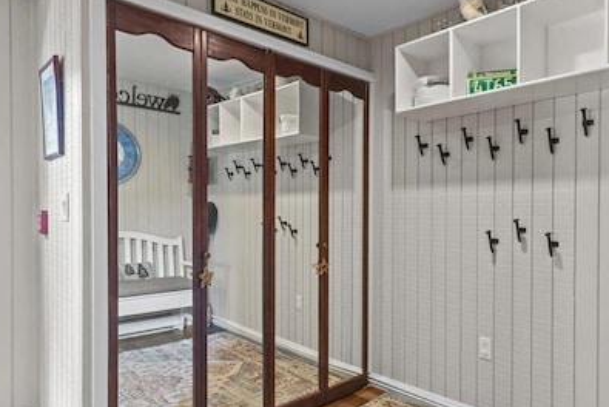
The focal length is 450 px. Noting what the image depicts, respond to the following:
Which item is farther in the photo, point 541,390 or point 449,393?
point 449,393

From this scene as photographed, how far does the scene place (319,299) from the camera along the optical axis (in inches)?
109

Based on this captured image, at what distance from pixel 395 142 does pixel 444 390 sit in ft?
5.04

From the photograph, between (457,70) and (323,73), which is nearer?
(457,70)

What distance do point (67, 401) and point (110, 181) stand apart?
0.98 meters

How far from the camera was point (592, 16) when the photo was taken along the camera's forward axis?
188cm

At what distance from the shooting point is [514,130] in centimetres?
219

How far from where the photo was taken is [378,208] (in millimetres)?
2961

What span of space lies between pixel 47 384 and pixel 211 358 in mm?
866

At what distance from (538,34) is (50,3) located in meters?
2.32

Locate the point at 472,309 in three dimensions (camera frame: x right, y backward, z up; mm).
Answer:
(932, -2372, -584)

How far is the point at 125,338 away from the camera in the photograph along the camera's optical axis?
205 centimetres

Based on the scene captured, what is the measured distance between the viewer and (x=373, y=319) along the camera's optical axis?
2971 millimetres

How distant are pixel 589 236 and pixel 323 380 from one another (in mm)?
1731

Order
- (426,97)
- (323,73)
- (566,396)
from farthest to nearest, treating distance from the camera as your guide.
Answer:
(323,73), (426,97), (566,396)

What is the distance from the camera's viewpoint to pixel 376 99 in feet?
9.82

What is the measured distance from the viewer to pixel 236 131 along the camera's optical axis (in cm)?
238

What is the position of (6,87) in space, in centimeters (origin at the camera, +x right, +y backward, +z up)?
(-152, -271, 60)

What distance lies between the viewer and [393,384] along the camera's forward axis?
2.82m

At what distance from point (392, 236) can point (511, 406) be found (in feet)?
3.93

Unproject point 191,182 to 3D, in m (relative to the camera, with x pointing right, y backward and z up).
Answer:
(-0.50, -2.23, 0.09)

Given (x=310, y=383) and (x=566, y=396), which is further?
(x=310, y=383)

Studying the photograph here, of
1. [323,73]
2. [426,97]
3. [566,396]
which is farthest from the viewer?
[323,73]
